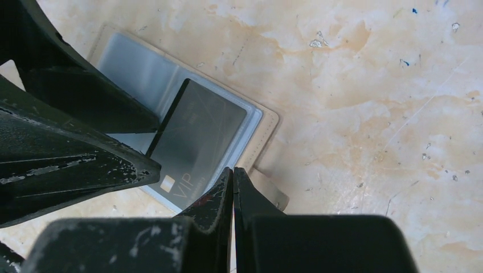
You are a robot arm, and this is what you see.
**Find the true width of the black credit card located at (203, 119).
[A] 0.09 metres
[B] 0.05 metres
[C] 0.03 metres**
[B] 0.05 metres

**Estimate depth: the black credit card located at (203, 119).
[A] 0.27 metres
[B] 0.18 metres**
[B] 0.18 metres

